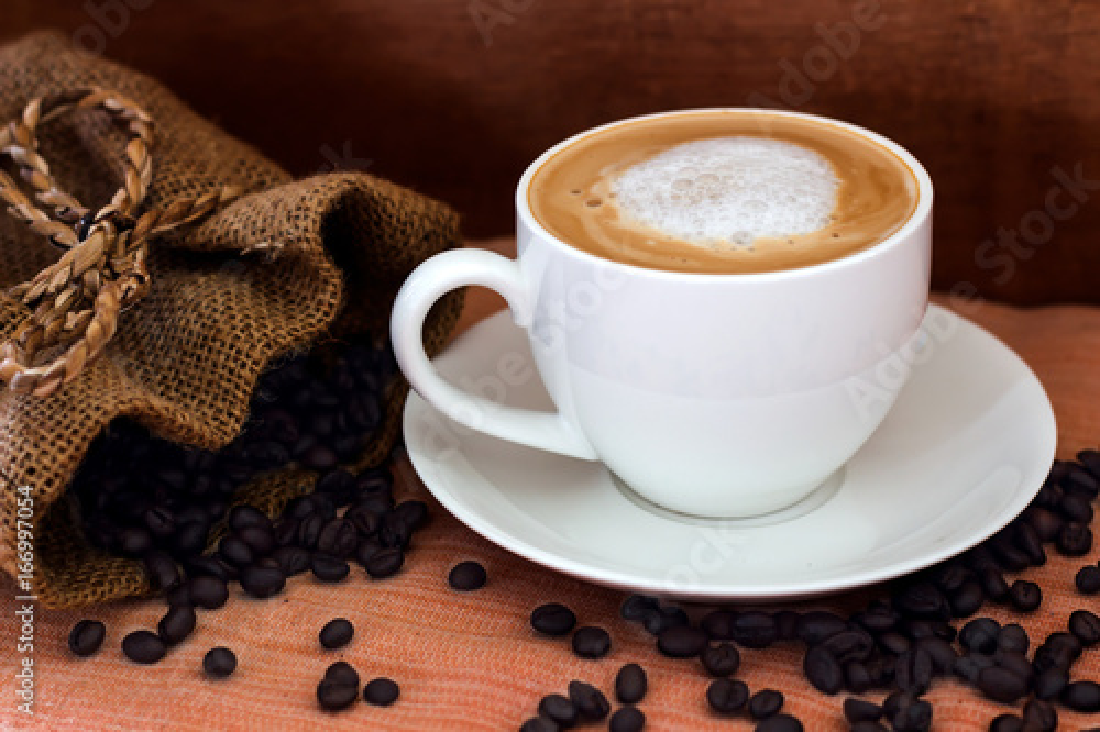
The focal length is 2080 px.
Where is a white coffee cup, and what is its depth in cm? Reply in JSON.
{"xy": [691, 357], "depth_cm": 44.5}
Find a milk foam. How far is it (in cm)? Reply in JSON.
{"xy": [731, 190], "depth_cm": 46.8}
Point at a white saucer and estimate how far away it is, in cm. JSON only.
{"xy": [779, 557], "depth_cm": 46.7}
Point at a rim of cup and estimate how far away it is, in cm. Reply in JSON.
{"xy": [771, 275], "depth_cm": 43.5}
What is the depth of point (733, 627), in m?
0.452
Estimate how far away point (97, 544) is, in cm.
48.5
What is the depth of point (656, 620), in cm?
45.7
